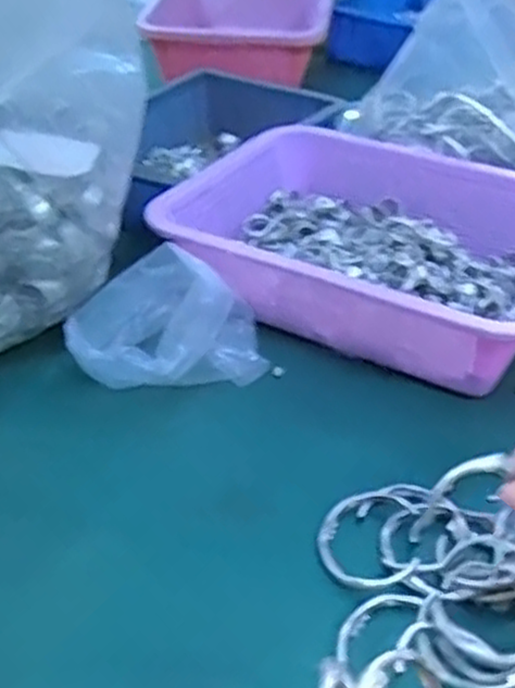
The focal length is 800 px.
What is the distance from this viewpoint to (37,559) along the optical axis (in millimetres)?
433

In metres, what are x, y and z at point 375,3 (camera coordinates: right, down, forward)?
(0.161, -0.463, 1.132)

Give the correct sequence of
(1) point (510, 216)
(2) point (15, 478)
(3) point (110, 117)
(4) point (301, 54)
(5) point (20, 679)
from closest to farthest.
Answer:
(5) point (20, 679) < (2) point (15, 478) < (3) point (110, 117) < (1) point (510, 216) < (4) point (301, 54)

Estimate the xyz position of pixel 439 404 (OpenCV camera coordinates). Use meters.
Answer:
(0.124, 0.042, 0.542)

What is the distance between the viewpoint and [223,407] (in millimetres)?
544

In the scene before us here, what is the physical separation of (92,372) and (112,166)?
140 millimetres

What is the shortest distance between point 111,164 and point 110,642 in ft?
1.04

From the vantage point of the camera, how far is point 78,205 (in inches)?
20.48

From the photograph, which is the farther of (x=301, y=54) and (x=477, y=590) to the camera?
(x=301, y=54)

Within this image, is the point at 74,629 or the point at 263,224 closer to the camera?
the point at 74,629

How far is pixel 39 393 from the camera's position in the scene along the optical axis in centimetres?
54.2

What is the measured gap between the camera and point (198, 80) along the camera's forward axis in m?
0.89

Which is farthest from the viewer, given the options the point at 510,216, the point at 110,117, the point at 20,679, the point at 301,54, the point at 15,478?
the point at 301,54

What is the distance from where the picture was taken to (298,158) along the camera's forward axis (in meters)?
0.73

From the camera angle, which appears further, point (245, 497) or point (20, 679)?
point (245, 497)

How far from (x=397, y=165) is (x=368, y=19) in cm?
45.0

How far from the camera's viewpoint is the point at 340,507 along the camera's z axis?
1.499 ft

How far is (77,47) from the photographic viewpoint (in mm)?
512

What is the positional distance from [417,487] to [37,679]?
9.19 inches

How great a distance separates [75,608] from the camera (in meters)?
0.41

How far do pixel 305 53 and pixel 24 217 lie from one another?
0.56 meters

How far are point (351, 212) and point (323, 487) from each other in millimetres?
295

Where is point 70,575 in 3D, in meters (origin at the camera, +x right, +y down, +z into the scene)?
(-0.101, 0.125, 0.424)
